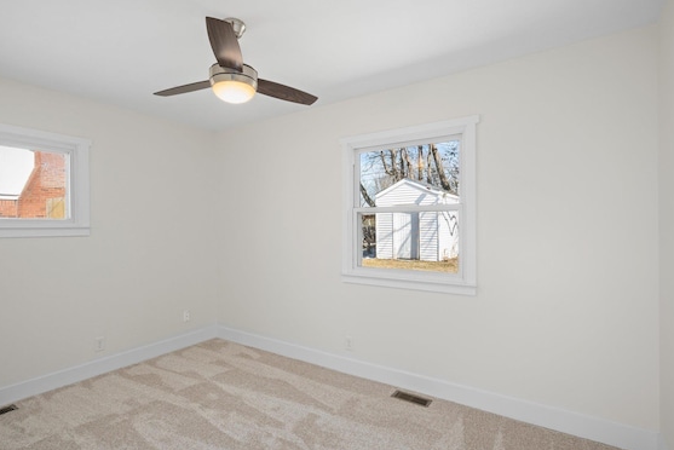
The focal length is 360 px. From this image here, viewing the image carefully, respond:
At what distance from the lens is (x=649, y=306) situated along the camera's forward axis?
2.22 metres

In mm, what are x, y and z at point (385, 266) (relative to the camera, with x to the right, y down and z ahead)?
(451, 389, 3406)

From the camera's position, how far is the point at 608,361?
7.63ft

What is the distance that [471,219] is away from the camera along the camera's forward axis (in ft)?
9.22

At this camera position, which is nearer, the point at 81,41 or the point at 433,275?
the point at 81,41

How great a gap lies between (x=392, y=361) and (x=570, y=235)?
1724 millimetres

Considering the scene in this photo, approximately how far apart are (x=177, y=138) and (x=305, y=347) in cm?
273

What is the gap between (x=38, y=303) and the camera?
10.0 feet

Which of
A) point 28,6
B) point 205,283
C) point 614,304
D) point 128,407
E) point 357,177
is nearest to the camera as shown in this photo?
point 28,6

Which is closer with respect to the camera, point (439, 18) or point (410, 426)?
point (439, 18)

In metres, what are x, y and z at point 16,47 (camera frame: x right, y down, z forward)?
(-2.12, -1.17, 2.38)

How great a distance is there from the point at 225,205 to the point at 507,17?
11.4ft

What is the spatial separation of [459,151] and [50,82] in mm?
3401

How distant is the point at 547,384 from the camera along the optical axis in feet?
8.27

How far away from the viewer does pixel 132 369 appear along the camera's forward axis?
138 inches

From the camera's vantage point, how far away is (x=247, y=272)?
424cm

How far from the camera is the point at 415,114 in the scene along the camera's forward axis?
10.1ft

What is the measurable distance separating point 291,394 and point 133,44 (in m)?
2.81

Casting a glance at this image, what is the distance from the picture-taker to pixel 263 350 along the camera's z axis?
4009 millimetres

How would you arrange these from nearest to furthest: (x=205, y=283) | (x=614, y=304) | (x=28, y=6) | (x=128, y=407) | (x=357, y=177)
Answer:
(x=28, y=6), (x=614, y=304), (x=128, y=407), (x=357, y=177), (x=205, y=283)

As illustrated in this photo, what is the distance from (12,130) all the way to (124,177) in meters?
0.93

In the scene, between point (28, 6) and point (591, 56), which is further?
point (591, 56)

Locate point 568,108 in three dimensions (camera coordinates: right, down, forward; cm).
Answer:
(153, -77, 244)
